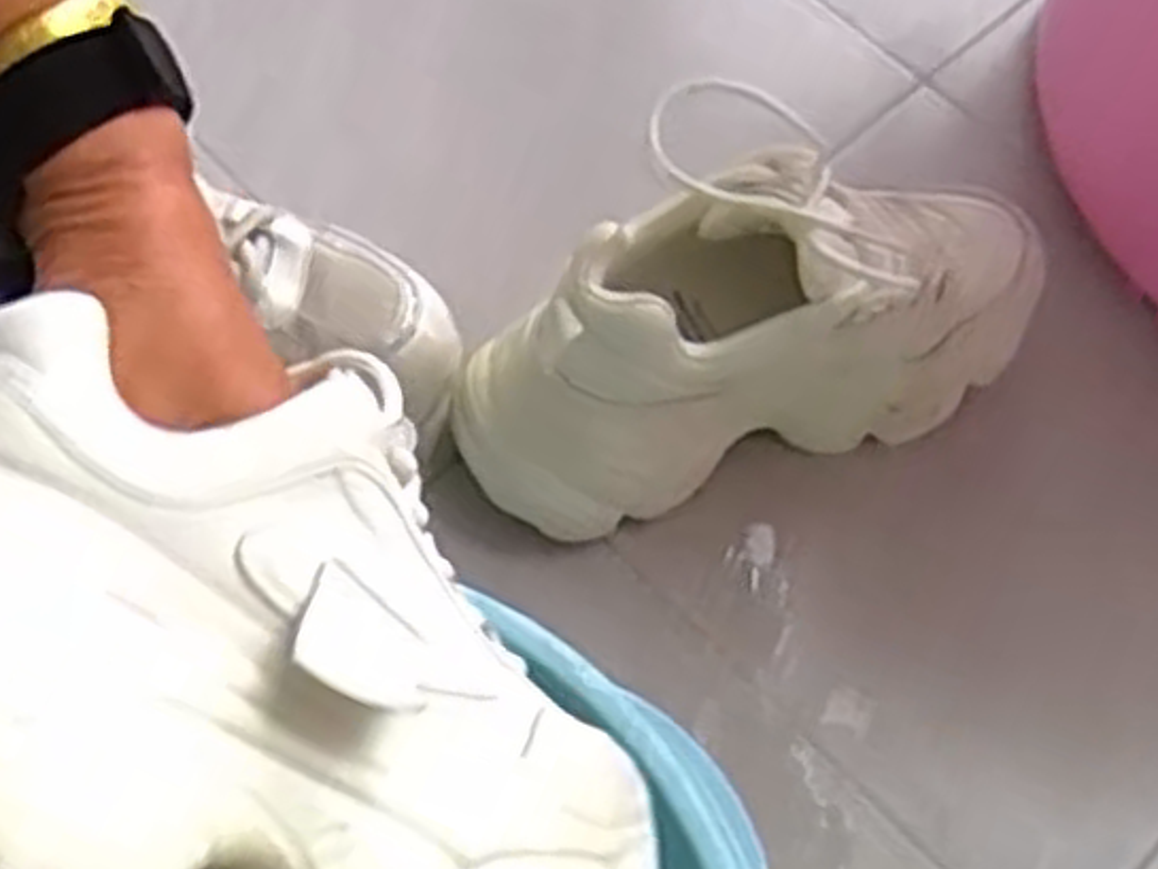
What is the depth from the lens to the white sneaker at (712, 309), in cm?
54.9
